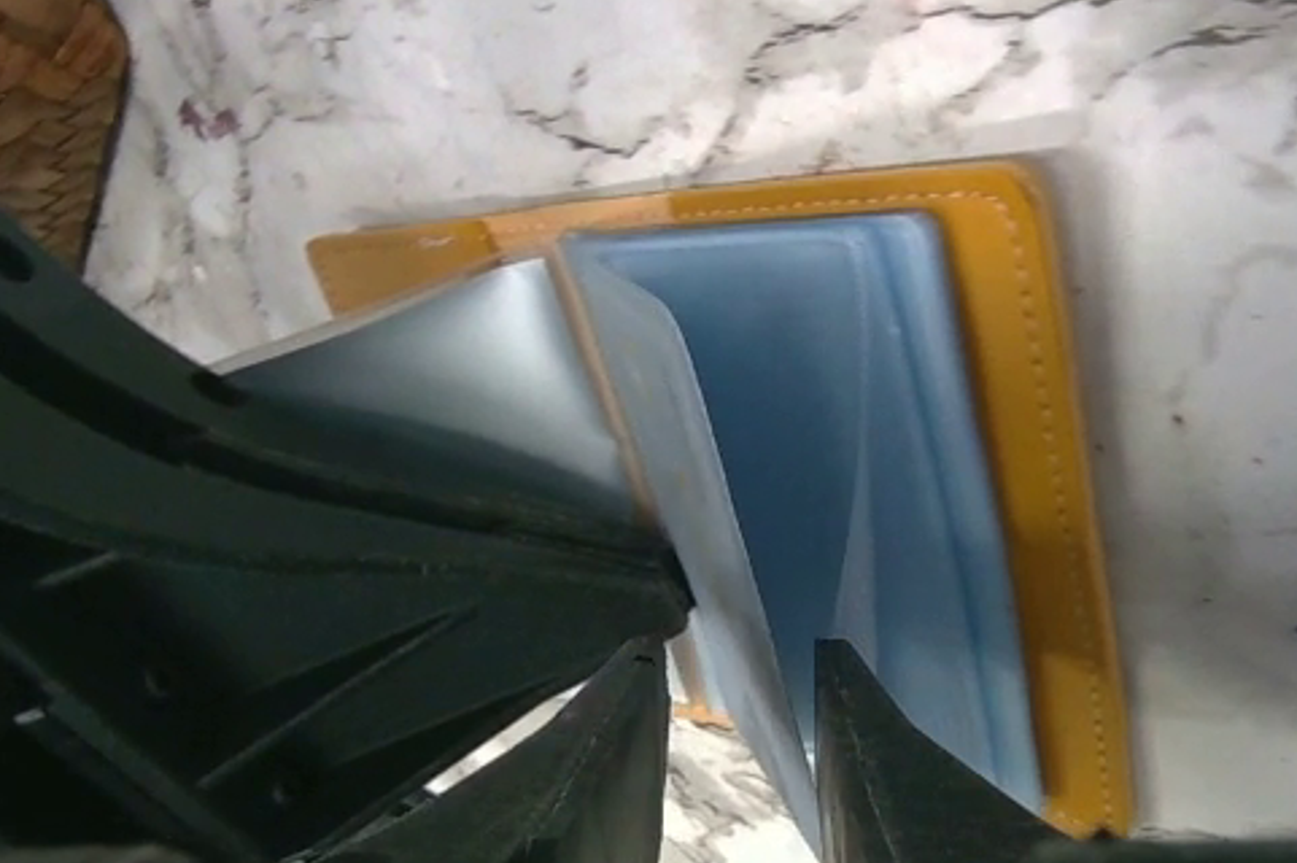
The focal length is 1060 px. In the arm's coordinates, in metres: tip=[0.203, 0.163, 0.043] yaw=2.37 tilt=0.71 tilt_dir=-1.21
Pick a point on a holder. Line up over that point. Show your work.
Holder: at (1055, 489)
Going straight down, the gripper lands at: (816, 596)
Gap right in the picture ≈ 0.034 m
Gap up in the picture ≈ 0.029 m
Picture right, in the arm's axes = (cos(yaw), sin(yaw)) = (cos(2.37), sin(2.37)) = (-0.717, 0.697)
Picture up, in the arm's axes = (-sin(yaw), cos(yaw)) = (-0.697, -0.717)
Move = gap right · picture right + gap up · picture up = 0.034 · (-0.717, 0.697) + 0.029 · (-0.697, -0.717) = (-0.045, 0.003) m
Target = tip + move = (0.203, 0.163) + (-0.045, 0.003) = (0.158, 0.166) m
Distance to move = √((-0.045)² + 0.003²) = 0.045 m
Lined up already (within 0.02 m)? 0.045 ≥ 0.02, so no
